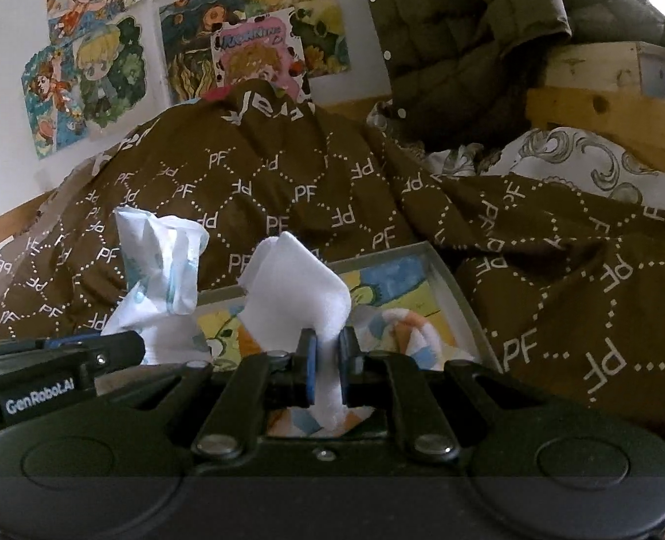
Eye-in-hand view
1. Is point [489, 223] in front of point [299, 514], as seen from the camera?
No.
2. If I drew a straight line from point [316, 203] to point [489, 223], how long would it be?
The distance of point [316, 203] from point [489, 223] is about 24.0 cm.
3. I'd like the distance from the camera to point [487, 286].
The camera is separated from point [487, 286] by 34.2 cm.
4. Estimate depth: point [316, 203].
Relative to the camera, point [316, 203] sits at a depth of 52.0 cm.
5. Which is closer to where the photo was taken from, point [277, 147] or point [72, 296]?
When point [277, 147] and point [72, 296] are compared by distance to the camera, the closer is point [72, 296].
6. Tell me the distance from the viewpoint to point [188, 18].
The distance from the camera to point [188, 18] is 82.4 cm.
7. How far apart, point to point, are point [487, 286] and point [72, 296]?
The Euclidean distance from point [487, 286] to point [72, 296] measures 56.7 cm.
